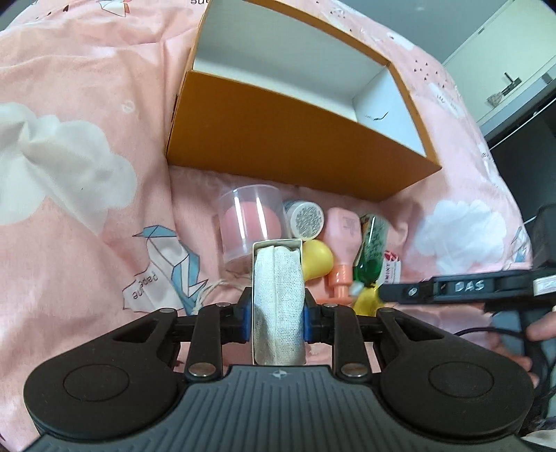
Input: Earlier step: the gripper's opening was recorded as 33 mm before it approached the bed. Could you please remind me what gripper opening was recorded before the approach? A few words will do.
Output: It was 33 mm.
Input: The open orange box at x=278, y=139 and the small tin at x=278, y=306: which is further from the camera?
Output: the open orange box
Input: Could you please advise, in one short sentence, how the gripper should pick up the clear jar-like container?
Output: Grip it gently around its sides and keep it upright while lifting.
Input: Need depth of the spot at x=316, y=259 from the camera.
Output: 24.5 cm
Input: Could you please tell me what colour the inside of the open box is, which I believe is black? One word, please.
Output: White
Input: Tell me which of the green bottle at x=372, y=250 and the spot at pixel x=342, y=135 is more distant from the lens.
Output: the green bottle at x=372, y=250
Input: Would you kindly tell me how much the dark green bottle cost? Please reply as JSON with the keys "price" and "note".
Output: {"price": null, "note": "The price cannot be determined from the photo."}
